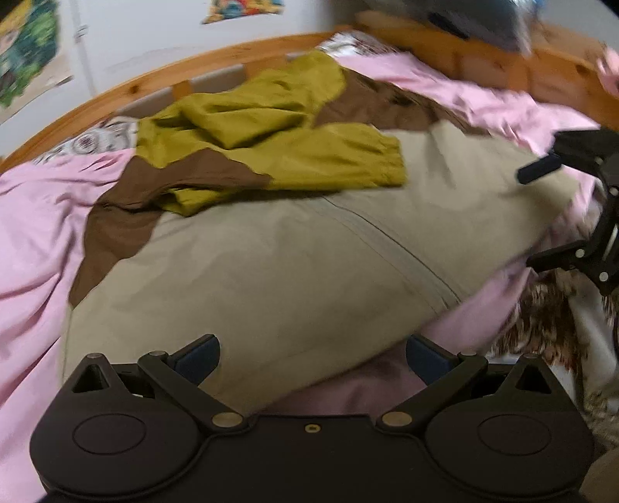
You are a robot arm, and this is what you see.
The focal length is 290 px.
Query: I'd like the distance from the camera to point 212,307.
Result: ~20.6 centimeters
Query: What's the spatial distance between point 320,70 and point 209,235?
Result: ~44.5 centimeters
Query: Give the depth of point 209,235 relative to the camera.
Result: ~27.8 centimeters
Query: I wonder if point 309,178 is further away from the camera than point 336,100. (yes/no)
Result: no
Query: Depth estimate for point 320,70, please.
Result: ~49.5 centimeters
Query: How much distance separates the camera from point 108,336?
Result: ~17.9 centimeters
